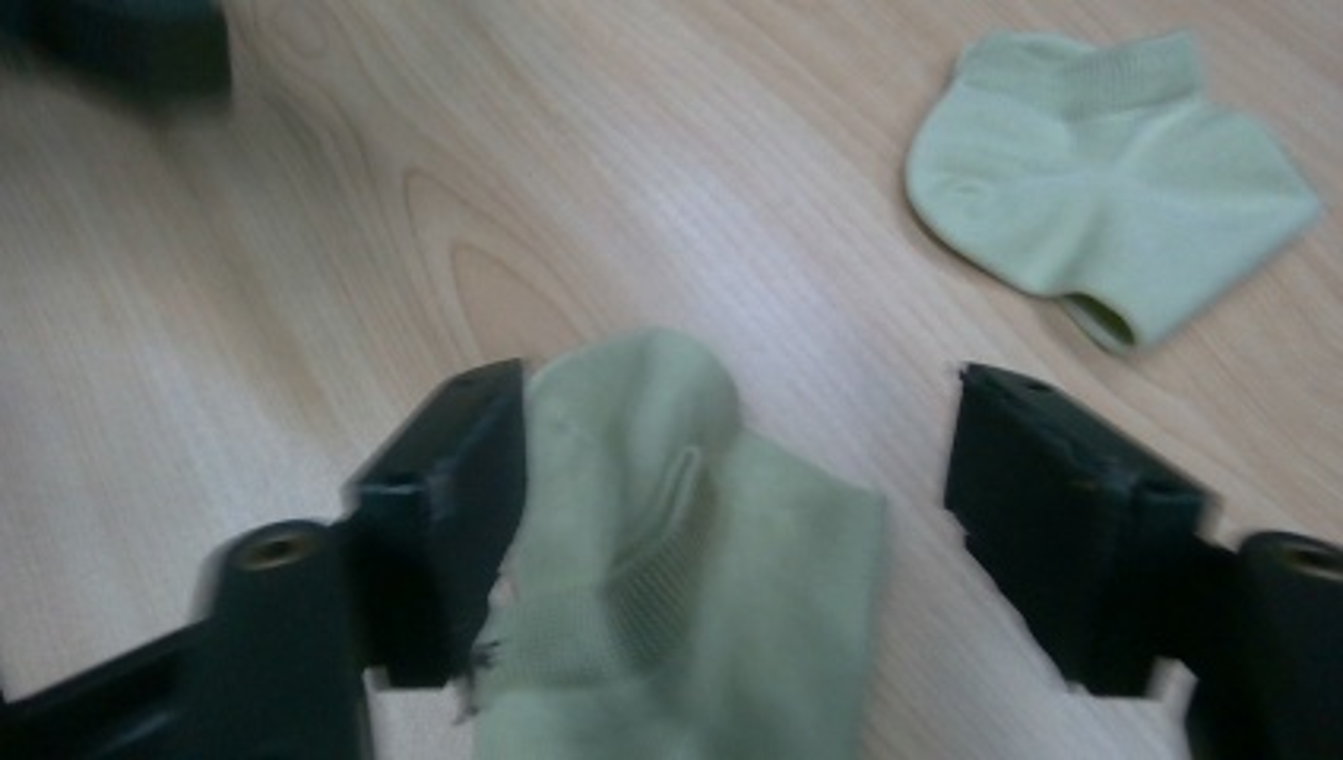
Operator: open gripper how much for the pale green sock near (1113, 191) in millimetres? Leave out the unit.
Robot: 97
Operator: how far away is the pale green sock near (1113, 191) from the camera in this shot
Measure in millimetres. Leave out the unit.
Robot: 188
